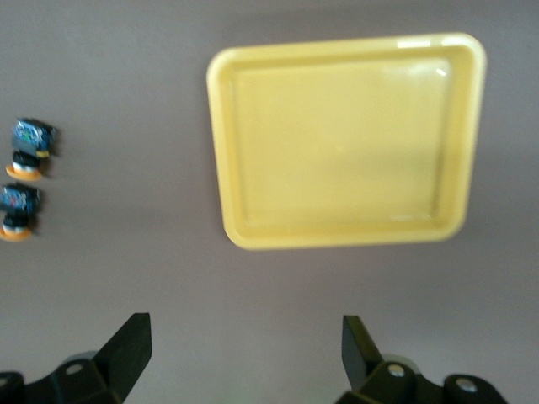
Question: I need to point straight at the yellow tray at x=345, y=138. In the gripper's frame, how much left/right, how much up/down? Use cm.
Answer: The gripper should go 11.4 cm right and 11.5 cm up.

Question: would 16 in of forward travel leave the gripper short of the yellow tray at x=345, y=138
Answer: No.

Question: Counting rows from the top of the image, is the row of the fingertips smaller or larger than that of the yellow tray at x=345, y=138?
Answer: The row number is larger for the fingertips.

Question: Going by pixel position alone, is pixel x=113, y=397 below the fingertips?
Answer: Yes.

